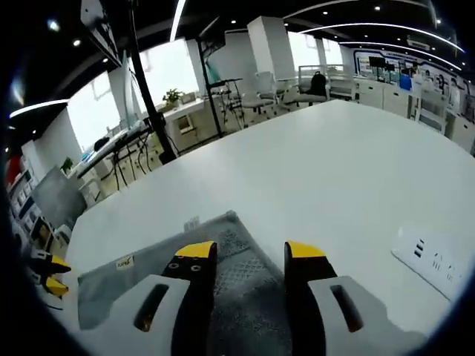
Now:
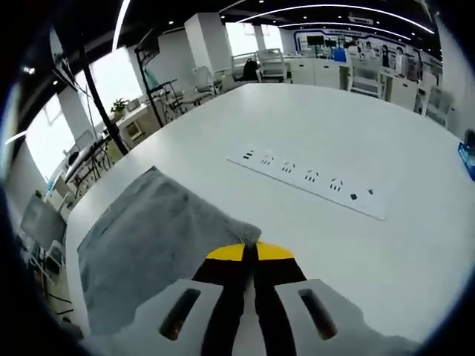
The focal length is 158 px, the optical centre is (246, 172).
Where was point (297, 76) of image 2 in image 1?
[366, 99]
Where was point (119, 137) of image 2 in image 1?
[164, 132]
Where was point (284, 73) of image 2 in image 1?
[353, 93]
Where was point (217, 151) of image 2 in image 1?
[370, 227]
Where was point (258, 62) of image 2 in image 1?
[327, 77]
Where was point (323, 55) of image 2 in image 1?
[383, 79]
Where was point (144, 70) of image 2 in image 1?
[205, 61]
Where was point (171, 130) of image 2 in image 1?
[251, 144]
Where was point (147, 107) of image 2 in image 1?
[203, 102]
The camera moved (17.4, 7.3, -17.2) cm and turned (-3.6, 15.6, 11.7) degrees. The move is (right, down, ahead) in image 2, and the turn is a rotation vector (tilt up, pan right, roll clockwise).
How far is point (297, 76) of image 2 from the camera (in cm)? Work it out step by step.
In image 1: (366, 99)
Lens distortion: too large to triangulate
Depth by eye ≈ 204.2 cm
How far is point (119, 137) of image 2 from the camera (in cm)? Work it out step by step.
In image 1: (164, 132)
Lens distortion: too large to triangulate
Depth by eye ≈ 61.0 cm
